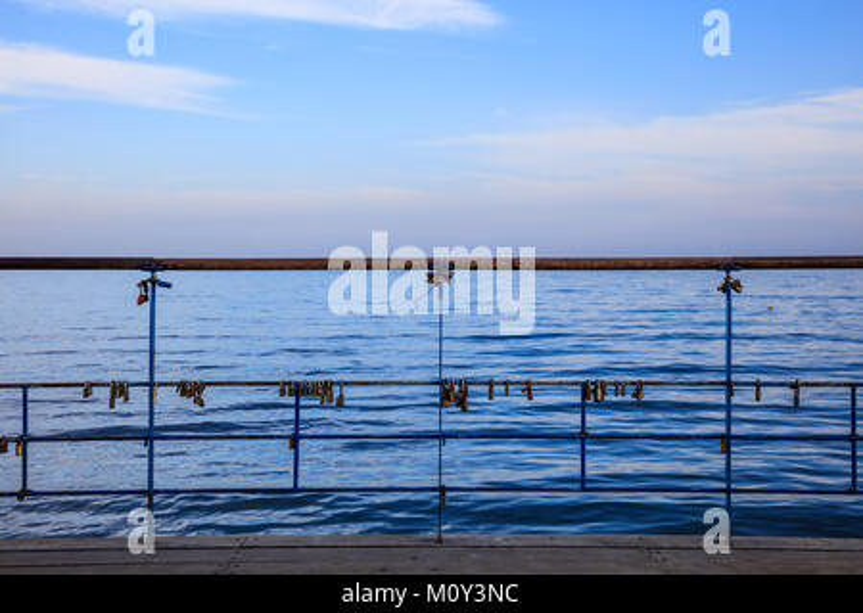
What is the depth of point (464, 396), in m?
5.47
